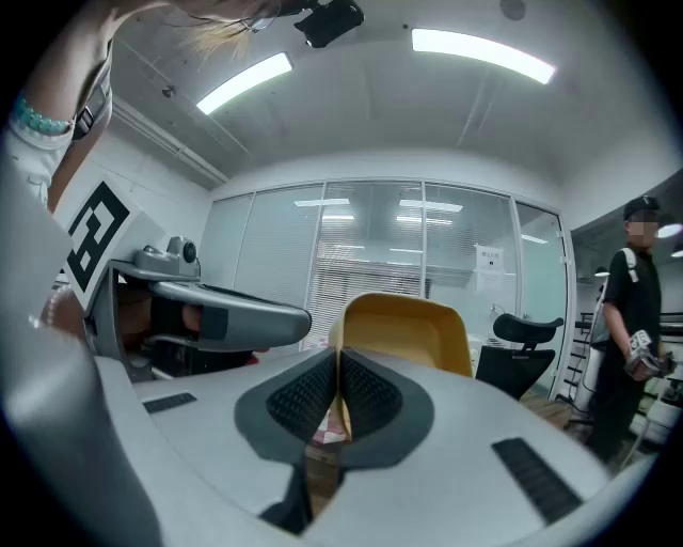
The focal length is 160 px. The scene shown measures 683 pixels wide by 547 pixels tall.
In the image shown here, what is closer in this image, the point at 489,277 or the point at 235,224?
the point at 489,277

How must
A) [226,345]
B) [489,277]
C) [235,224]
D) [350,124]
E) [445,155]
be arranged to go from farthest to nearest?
1. [235,224]
2. [350,124]
3. [445,155]
4. [489,277]
5. [226,345]

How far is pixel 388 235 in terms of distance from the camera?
1473 mm

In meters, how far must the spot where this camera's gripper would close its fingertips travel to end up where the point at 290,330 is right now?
0.031

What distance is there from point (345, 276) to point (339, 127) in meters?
1.998

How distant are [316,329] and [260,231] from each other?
1.379 metres

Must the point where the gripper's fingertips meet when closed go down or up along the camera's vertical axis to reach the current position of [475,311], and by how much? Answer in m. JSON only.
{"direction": "down", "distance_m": 0.310}

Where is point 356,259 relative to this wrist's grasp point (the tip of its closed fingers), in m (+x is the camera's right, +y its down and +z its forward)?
(0.147, -0.162, 1.415)

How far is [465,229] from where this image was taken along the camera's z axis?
127.9cm

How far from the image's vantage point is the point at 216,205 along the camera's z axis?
7.527 feet

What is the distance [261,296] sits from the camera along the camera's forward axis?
173.9 centimetres

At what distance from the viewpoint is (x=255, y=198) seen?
2021 mm

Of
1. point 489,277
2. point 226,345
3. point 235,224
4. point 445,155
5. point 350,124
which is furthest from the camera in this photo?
point 235,224

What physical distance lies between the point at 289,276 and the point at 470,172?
7.496ft

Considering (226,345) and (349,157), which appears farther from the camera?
(349,157)

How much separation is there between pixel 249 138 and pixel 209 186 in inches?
47.39

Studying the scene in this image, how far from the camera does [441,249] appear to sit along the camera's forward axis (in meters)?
1.324

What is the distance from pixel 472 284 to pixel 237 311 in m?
1.660

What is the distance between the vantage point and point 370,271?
1.468 m

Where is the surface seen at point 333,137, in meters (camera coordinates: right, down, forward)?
(-0.119, -1.824, 1.833)

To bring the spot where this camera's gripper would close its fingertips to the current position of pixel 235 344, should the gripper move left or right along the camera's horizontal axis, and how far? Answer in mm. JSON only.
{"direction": "left", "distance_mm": 54}

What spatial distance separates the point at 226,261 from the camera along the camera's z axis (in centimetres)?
198.2

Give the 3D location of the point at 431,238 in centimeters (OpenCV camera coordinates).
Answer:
(82.5, -29.3, 136.0)

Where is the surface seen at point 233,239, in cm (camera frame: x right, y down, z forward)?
(-154.4, -43.4, 200.6)

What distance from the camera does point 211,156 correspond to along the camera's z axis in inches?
83.05

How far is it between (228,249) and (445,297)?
105.35 inches

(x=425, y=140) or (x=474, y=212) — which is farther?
(x=425, y=140)
